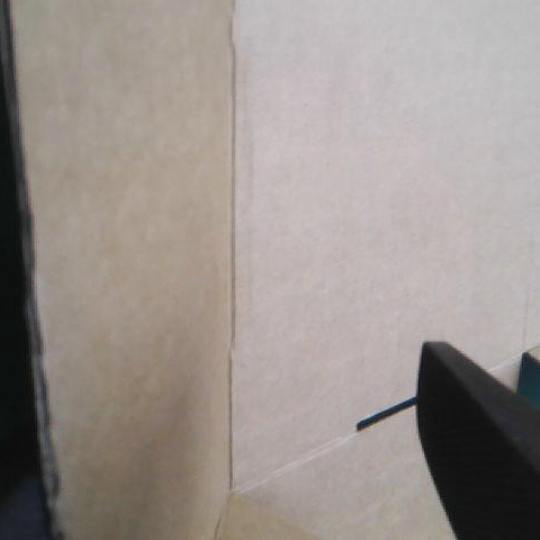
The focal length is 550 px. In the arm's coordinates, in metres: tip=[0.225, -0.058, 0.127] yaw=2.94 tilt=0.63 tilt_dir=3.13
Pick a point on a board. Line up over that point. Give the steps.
Board: pixel (365, 225)
Going straight down, the gripper lands at: (161, 311)
Error right in the image ~ 0.086 m
Error up in the image ~ 0.014 m
Image right, in the arm's axes = (cos(yaw), sin(yaw)) = (cos(2.94), sin(2.94)) = (-0.980, 0.200)
Image up, in the arm's axes = (-sin(yaw), cos(yaw)) = (-0.200, -0.980)
Move = error right * image right + error up * image up = 0.086 * (-0.980, 0.200) + 0.014 * (-0.200, -0.980) = (-0.087, 0.003) m
Goal = tip + move = (0.225, -0.058) + (-0.087, 0.003) = (0.138, -0.055) m
Distance to move = sqrt((-0.087)**2 + 0.003**2) = 0.087 m
Lined up before the move (within 0.02 m)? 0.087 >= 0.02, so no
